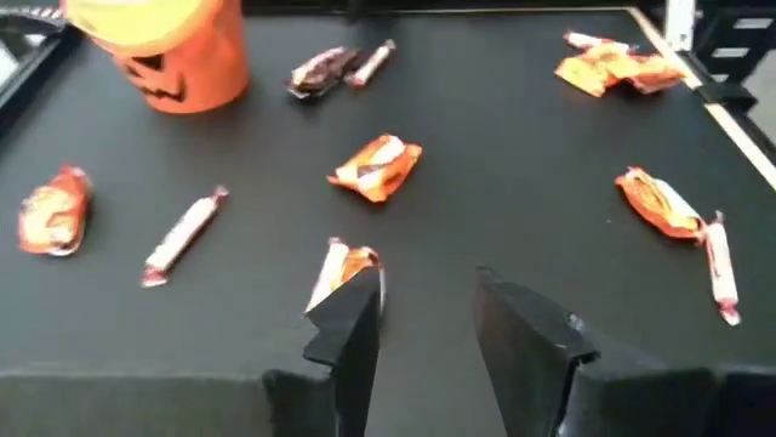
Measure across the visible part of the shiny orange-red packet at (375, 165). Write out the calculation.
Actual size ≈ 4.6 cm
Opposite edges: (362, 150), (397, 190)
Apparent size = √((397 - 362)² + (190 - 150)²) = 53 px
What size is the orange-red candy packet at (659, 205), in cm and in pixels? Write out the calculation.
Actual size ≈ 7.2 cm
Opposite edges: (627, 173), (692, 238)
Apparent size = √((692 - 627)² + (238 - 173)²) = 92 px
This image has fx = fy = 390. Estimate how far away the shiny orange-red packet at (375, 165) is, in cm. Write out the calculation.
Depth = focal length × actual size / apparent size = 390 × 4.6 / 53 = 33.8 cm
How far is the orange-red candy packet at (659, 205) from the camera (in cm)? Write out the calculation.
Depth = focal length × actual size / apparent size = 390 × 7.2 / 92 = 30.5 cm
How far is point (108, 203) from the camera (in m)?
0.33
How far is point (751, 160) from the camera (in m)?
0.36
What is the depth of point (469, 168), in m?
0.35
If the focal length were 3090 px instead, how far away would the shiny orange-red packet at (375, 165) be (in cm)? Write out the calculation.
Depth = focal length × actual size / apparent size = 3090 × 4.6 / 53 = 268.2 cm
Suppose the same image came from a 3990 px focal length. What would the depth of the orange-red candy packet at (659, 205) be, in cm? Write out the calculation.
Depth = focal length × actual size / apparent size = 3990 × 7.2 / 92 = 312.3 cm
